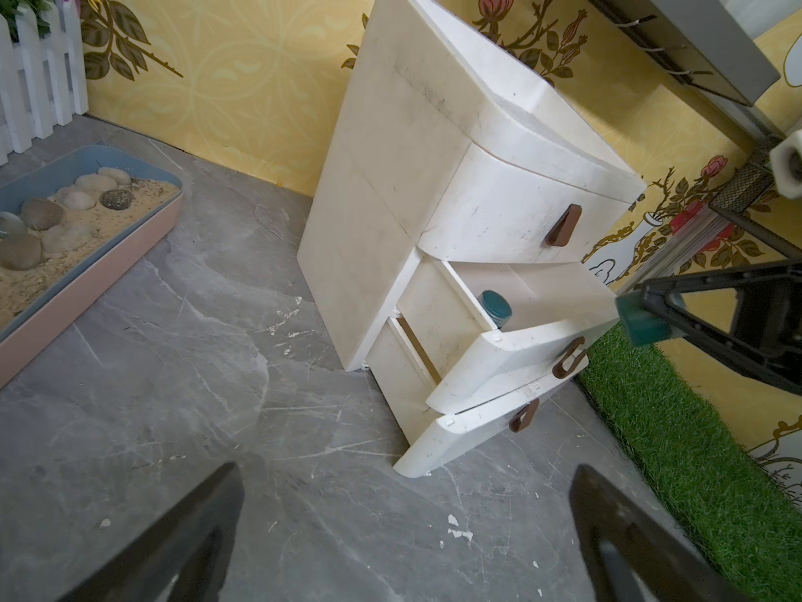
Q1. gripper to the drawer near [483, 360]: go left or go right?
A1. right

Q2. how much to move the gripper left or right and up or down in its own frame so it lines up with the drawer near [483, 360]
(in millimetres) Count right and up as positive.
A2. 53, -46

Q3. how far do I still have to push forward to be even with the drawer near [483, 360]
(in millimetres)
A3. 112

